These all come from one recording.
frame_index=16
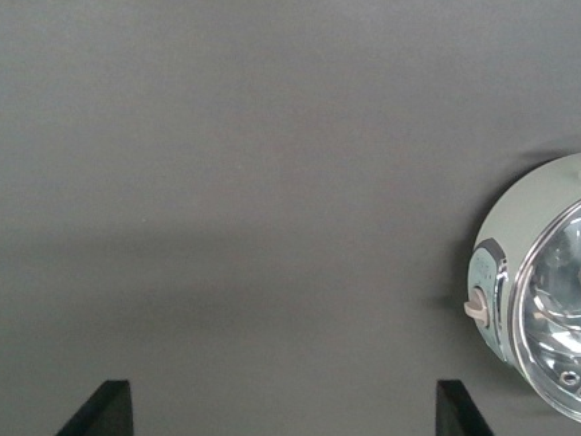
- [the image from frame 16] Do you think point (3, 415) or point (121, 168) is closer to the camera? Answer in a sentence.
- Of point (3, 415) and point (121, 168), nearest the camera position is point (121, 168).
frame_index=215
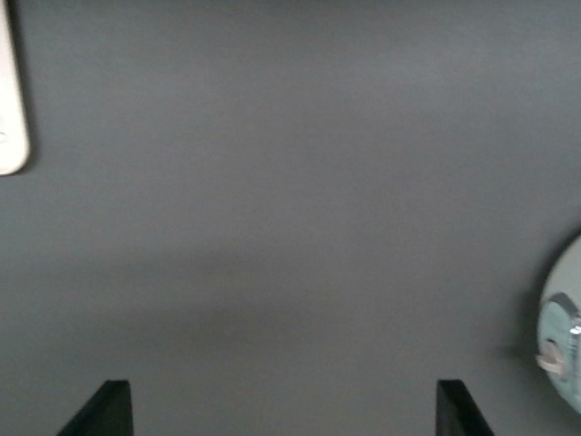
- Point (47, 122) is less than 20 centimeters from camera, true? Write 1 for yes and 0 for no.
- 0
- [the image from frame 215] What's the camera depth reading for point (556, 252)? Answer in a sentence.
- Relative to the camera, point (556, 252) sits at a depth of 56.6 centimeters.
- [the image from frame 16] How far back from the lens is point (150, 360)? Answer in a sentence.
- The range from the camera to point (150, 360) is 62.4 centimeters.
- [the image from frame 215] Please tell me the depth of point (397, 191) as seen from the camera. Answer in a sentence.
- Point (397, 191) appears at a camera distance of 56.9 centimeters.
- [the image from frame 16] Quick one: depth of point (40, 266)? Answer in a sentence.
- The depth of point (40, 266) is 60.1 centimeters.
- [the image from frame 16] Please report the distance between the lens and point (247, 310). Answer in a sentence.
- The camera is separated from point (247, 310) by 60.1 centimeters.
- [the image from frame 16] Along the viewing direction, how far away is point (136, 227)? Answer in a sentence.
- The camera's distance to point (136, 227) comes out to 58.2 centimeters.
